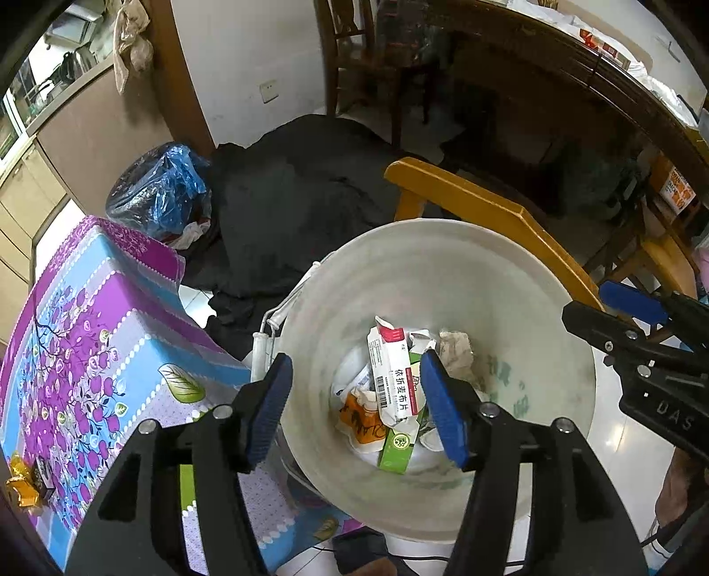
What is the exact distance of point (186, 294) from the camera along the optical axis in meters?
0.787

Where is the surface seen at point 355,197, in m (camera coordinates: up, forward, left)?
(0.273, 0.745, 0.005)

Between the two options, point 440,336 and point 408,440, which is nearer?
point 408,440

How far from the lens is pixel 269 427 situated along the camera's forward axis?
83 mm

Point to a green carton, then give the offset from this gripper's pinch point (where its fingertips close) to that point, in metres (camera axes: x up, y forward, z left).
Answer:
[401,443], offset (-0.153, 0.169, -0.055)

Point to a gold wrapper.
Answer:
(22, 483)

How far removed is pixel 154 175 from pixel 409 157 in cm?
78.2

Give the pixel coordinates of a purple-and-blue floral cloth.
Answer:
(102, 319)

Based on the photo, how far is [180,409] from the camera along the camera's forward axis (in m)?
0.165

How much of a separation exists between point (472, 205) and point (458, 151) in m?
0.787

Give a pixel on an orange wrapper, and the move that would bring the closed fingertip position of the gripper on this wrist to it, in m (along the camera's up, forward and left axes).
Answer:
(361, 421), offset (-0.115, 0.163, -0.005)

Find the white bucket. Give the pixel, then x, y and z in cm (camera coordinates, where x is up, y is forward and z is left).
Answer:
(509, 283), at (0.9, 23.0, -14.6)

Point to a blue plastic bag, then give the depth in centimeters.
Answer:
(168,190), 63.2 centimeters

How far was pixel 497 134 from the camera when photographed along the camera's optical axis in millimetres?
752

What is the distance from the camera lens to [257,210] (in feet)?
2.304

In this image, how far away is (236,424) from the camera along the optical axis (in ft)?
0.233

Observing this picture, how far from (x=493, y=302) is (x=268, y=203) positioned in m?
0.643

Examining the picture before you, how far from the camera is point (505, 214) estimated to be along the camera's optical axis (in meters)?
0.226

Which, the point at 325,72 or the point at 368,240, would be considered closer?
the point at 368,240

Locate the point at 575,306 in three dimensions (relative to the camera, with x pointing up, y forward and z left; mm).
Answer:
(-8, 122, -129)

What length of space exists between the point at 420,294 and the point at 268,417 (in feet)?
0.815

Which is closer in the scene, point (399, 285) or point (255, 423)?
point (255, 423)

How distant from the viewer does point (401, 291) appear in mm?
298
